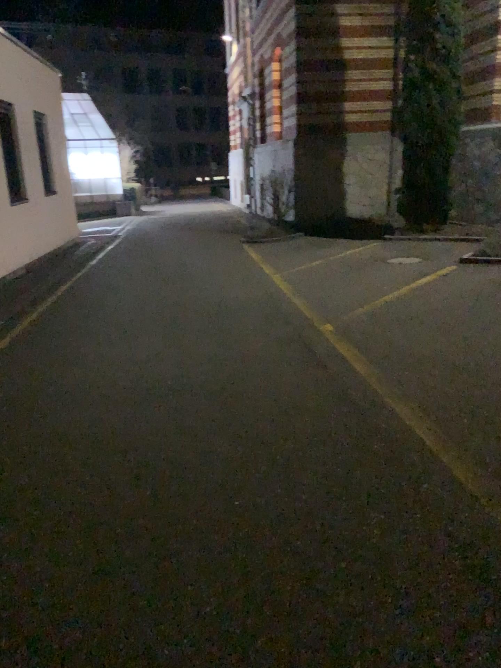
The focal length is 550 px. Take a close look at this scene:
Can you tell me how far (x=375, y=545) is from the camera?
2248 millimetres

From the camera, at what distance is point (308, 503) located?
101 inches

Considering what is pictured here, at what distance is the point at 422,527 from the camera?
2334 millimetres

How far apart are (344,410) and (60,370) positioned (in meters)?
2.38

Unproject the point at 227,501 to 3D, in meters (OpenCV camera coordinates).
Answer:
(-0.11, 0.83, 2.63)

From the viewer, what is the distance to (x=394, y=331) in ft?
16.0

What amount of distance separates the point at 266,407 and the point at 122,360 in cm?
159

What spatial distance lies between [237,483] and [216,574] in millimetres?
650

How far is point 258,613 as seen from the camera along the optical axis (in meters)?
1.96

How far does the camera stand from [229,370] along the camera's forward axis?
429 cm

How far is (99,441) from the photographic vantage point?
330 centimetres

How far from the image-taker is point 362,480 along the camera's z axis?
2711 millimetres

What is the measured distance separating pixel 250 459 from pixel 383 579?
1.08 metres

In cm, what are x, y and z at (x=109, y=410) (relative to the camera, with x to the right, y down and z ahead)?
(-94, 56, 373)

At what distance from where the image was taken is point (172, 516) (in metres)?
2.53

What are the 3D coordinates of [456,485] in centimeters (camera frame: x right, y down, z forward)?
(96, 73, 256)

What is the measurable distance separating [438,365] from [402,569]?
2.23 meters
